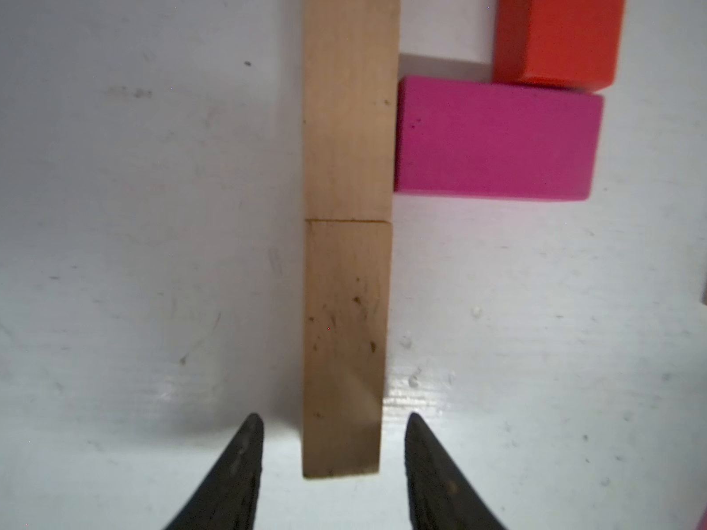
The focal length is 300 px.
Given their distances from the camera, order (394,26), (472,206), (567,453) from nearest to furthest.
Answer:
1. (394,26)
2. (472,206)
3. (567,453)

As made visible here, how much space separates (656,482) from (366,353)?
0.152m

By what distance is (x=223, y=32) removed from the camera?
8.0 cm

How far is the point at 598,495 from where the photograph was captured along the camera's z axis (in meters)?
0.137

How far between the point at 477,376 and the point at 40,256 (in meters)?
0.147

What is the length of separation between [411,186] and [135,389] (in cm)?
10.4

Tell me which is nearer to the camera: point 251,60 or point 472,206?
point 251,60

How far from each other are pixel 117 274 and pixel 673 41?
0.194 meters

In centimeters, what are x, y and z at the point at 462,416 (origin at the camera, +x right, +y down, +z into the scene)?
(4.1, 5.4, 11.7)

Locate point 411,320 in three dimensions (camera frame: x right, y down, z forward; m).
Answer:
(0.020, 0.018, 0.107)

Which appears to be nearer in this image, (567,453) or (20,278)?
(20,278)

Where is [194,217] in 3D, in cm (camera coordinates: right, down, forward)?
(-4.8, -1.3, 8.7)

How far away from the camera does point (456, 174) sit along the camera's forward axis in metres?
0.086

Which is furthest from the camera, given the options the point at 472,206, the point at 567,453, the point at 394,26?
the point at 567,453

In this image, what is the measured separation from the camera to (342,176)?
0.261ft

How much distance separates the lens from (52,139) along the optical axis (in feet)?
0.248

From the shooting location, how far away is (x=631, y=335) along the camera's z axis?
4.91 inches

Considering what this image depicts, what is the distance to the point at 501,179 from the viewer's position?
0.290 feet

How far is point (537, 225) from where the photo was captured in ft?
0.356

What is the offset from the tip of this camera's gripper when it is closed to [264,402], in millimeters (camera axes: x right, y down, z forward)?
(-24, -4, 5)

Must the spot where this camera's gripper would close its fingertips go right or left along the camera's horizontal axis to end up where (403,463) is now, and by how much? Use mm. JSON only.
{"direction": "right", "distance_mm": 26}

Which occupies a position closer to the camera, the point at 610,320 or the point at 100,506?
the point at 100,506

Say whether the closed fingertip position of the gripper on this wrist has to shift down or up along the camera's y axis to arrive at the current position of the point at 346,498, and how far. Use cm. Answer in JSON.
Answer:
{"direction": "down", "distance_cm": 3.4}

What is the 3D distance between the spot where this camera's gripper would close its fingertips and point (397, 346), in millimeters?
33

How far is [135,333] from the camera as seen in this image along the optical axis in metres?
0.089

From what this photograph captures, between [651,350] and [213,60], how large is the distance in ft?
0.608

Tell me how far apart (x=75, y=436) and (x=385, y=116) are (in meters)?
0.132
